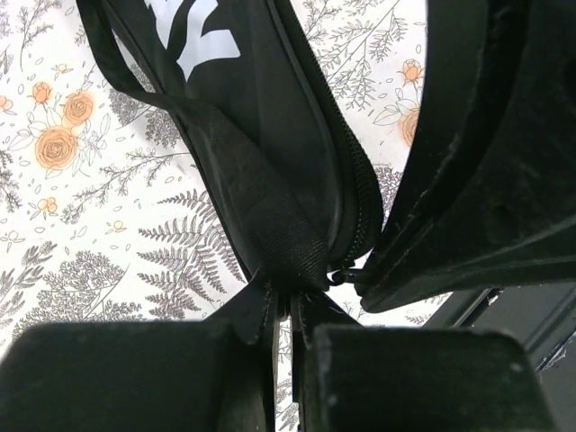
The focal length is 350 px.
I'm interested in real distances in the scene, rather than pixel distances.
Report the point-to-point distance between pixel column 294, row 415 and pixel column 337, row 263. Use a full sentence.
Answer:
The vector from pixel column 294, row 415 to pixel column 337, row 263 has a length of 21.9 centimetres.
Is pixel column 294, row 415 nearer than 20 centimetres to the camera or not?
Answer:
No.
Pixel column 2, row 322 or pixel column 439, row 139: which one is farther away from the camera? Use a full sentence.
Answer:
Comparing how far pixel column 2, row 322 and pixel column 439, row 139 are from the camera, the farther is pixel column 2, row 322.
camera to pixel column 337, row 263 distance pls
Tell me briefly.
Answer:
The depth of pixel column 337, row 263 is 11.1 centimetres.
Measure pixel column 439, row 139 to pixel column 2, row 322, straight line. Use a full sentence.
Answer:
The real-world distance between pixel column 439, row 139 and pixel column 2, row 322 is approximately 36.7 centimetres.
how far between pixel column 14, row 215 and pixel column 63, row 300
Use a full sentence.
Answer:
The straight-line distance between pixel column 14, row 215 and pixel column 63, row 300 is 8.8 centimetres.
